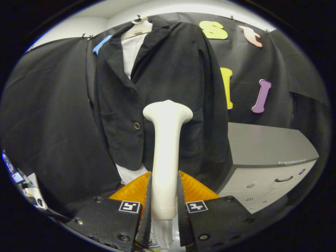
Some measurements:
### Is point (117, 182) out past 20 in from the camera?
Yes

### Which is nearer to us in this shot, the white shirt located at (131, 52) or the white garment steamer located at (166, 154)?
It's the white garment steamer.

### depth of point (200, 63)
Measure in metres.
That's 0.241 m.

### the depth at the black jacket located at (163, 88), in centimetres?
27.5 cm.

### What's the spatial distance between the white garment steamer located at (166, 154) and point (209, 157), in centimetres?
It's about 25.4 cm.

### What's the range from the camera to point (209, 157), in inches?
13.2 in, roughly.

